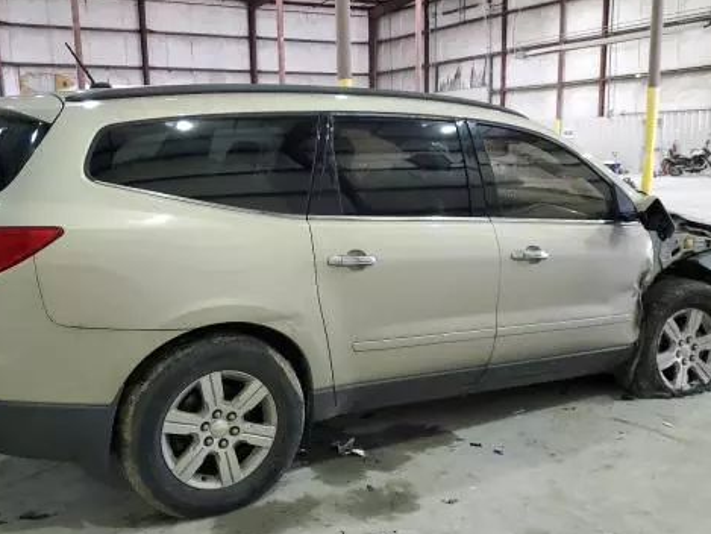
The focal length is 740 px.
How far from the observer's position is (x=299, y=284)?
276 centimetres

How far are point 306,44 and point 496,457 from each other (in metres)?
30.3

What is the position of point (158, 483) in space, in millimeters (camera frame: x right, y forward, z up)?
(-705, 2588, -772)

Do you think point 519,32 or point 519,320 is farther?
point 519,32

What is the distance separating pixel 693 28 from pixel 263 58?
1593 centimetres

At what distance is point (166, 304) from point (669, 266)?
270 cm

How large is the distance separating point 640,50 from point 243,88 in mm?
24998

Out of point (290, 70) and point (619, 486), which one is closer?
point (619, 486)

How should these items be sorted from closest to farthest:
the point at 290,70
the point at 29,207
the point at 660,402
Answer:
1. the point at 29,207
2. the point at 660,402
3. the point at 290,70

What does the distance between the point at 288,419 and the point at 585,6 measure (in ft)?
88.0

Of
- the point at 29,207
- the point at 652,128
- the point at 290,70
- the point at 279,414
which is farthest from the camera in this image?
the point at 290,70

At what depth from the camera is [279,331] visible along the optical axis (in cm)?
276

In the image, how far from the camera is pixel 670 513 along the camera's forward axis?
278 centimetres

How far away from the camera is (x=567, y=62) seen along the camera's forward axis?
27523mm

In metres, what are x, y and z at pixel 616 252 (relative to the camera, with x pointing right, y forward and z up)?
(1.25, 3.63, 0.07)

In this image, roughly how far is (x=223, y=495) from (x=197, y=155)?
4.14ft

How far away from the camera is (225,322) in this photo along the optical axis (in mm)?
2638

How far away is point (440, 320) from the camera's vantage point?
3.13 m

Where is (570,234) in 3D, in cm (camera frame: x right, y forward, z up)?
(100, 348, 15)

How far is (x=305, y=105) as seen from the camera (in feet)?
9.76

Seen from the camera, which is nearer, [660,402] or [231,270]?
[231,270]

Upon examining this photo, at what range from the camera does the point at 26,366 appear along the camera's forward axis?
7.80 feet

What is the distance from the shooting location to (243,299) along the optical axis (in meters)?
2.63
